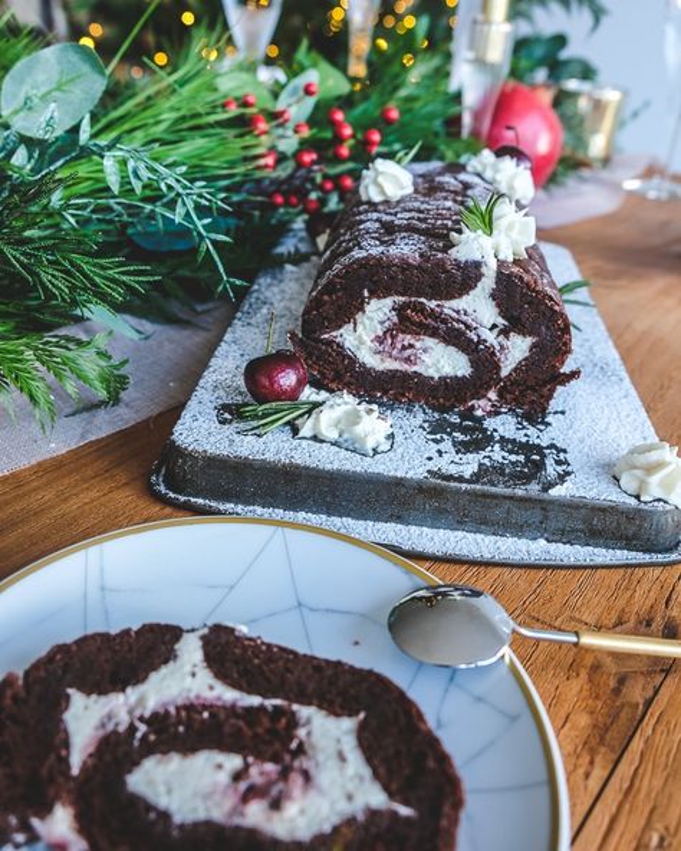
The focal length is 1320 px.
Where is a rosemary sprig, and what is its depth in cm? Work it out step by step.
Pixel: (270, 414)
Edges: (234, 419), (322, 403)
Span in pixels = √((322 − 234)² + (419 − 403)²) = 89 px
Actual span ≈ 3.5 cm
Depth = focal length × actual span ÷ span in pixels = 1320 × 3.5 ÷ 89 = 51.9 cm
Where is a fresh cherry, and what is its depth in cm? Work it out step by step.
Pixel: (276, 377)
Edges: (244, 381), (306, 374)
Span in pixels = √((306 − 244)² + (381 − 374)²) = 62 px
Actual span ≈ 2.5 cm
Depth = focal length × actual span ÷ span in pixels = 1320 × 2.5 ÷ 62 = 53.2 cm
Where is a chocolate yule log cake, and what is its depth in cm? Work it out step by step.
Pixel: (438, 292)
Edges: (329, 235), (573, 373)
Span in pixels = √((573 − 329)² + (373 − 235)²) = 280 px
Actual span ≈ 11.7 cm
Depth = focal length × actual span ÷ span in pixels = 1320 × 11.7 ÷ 280 = 55.2 cm
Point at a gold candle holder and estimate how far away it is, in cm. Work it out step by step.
Pixel: (589, 118)
Edges: (582, 81), (598, 164)
Span in pixels = √((598 − 582)² + (164 − 81)²) = 85 px
Actual span ≈ 6.0 cm
Depth = focal length × actual span ÷ span in pixels = 1320 × 6.0 ÷ 85 = 93.2 cm
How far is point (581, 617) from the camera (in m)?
0.463
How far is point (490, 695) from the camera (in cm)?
40.5
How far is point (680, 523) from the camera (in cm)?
49.5
